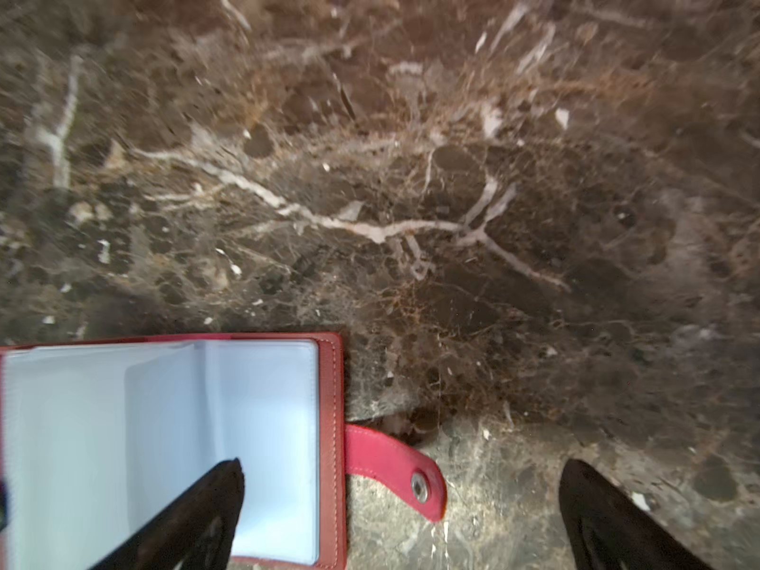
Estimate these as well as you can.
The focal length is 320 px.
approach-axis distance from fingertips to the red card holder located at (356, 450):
3.9 cm
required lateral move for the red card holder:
left
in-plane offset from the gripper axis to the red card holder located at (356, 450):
2.0 cm to the left, 3.9 cm down
